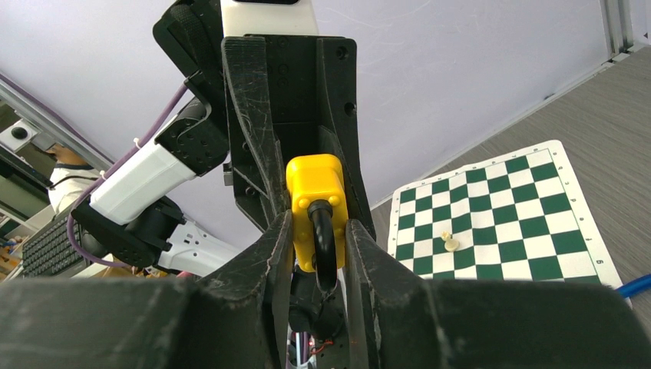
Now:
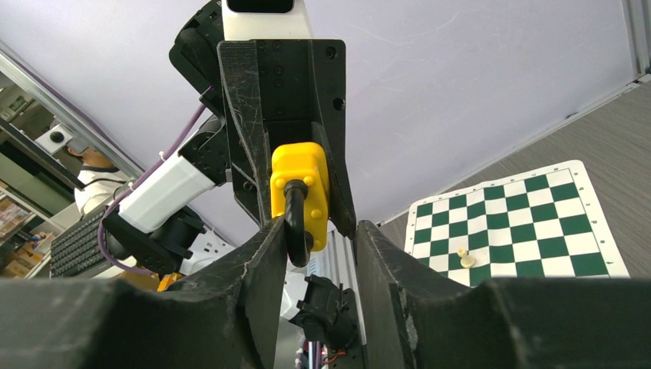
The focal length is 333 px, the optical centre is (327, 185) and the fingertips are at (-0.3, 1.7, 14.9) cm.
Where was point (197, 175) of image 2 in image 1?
[176, 165]
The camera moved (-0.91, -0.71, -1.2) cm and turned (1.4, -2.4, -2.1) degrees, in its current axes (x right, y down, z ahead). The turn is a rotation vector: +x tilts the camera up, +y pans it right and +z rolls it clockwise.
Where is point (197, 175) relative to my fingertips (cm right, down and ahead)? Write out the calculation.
Same point in image 1: (176, 165)
Lens distortion: small
Corrected for the turn = (176, 165) rotated by (-1.4, 2.4, 2.1) degrees = (193, 168)
Disparity in y = 168 - 175 = -7 px, too small to triangulate
Depth by eye ~ 37.0 cm
Right of the camera = (x - centre x) * depth / focal length = (197 - 327) * 37.0 / 333 = -14.4 cm
Down from the camera = (y - centre y) * depth / focal length = (175 - 185) * 37.0 / 333 = -1.1 cm
From the fingertips = (right, down, depth) - fingertips = (-14.4, -1.1, 37.0) - (-0.3, 1.7, 14.9) = (-14.1, -2.8, 22.1) cm
Would closing now pinch that exact spot? no
